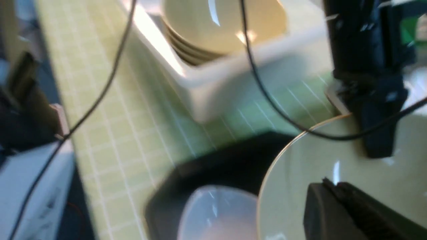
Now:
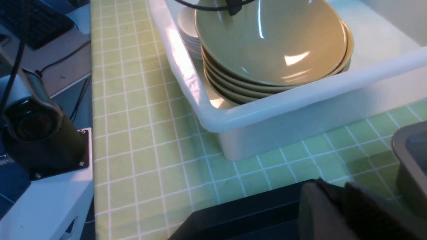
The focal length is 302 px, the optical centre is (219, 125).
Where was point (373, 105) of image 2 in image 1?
[308, 69]
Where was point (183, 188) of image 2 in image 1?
[161, 147]
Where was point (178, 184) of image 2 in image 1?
[155, 145]
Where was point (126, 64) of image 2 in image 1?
[83, 44]
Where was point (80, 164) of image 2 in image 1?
[56, 136]
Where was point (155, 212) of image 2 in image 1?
[139, 170]
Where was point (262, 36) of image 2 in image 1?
[216, 14]
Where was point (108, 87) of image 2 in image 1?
[69, 67]
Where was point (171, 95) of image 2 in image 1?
[135, 71]
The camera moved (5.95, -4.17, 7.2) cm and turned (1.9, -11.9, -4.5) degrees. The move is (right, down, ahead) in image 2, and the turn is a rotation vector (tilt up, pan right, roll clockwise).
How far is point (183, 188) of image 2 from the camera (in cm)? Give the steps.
In image 1: (161, 147)
Lens distortion: small
Without the rotation = (161, 147) rotated by (-1.9, 11.9, 4.5) degrees = (222, 155)
Parallax in x = 222 - 183 = 39 px
Pixels from centre = 222 - 219 = 3 px
Depth = (focal length * move right - pixels from centre * move ahead) / parallax = (302 * 5.95 - 3 * 7.2) / 39 = (1796.9 - 21.6) / 39 = 1775.3 / 39 = 45.5 cm
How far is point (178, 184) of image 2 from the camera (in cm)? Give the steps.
In image 1: (155, 145)
Lens distortion: small
Without the rotation = (155, 145) rotated by (-1.9, 11.9, 4.5) degrees = (217, 152)
Parallax in x = 217 - 178 = 39 px
Pixels from centre = 217 - 219 = -2 px
Depth = (focal length * move right - pixels from centre * move ahead) / parallax = (302 * 5.95 - (-2) * 7.2) / 39 = (1796.9 - (-14.4)) / 39 = 1811.3 / 39 = 46.4 cm
